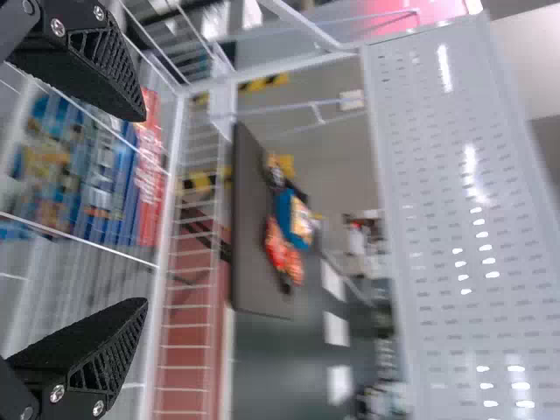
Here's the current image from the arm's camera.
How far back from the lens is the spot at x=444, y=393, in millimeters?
352 mm.
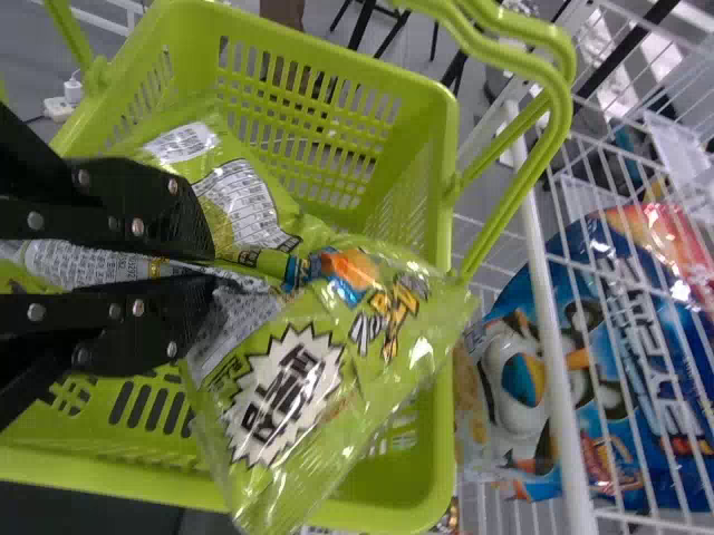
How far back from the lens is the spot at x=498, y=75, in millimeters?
2401 mm.
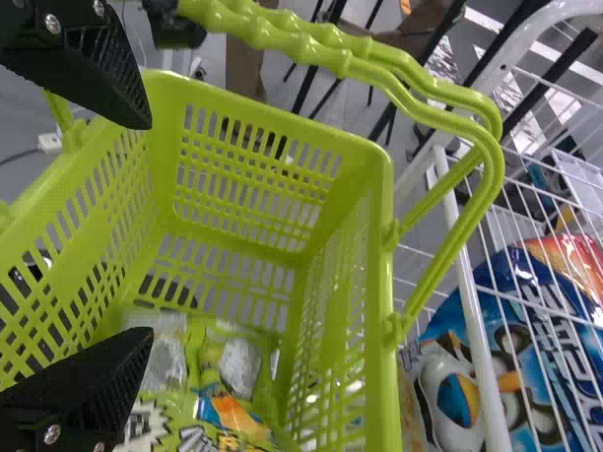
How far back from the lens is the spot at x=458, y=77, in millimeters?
3225 mm.
